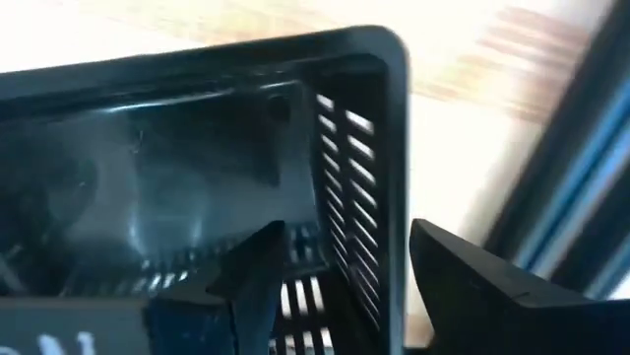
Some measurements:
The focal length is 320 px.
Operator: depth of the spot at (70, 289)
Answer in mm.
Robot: 147 millimetres.
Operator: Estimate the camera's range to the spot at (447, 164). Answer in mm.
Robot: 145 millimetres.
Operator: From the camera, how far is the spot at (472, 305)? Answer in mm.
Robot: 70 millimetres.
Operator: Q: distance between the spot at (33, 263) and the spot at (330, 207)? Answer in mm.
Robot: 130 millimetres.
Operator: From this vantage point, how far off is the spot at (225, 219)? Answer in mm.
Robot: 147 millimetres.
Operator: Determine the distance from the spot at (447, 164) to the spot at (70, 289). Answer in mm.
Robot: 185 millimetres.
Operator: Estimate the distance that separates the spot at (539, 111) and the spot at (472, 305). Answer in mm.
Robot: 113 millimetres.
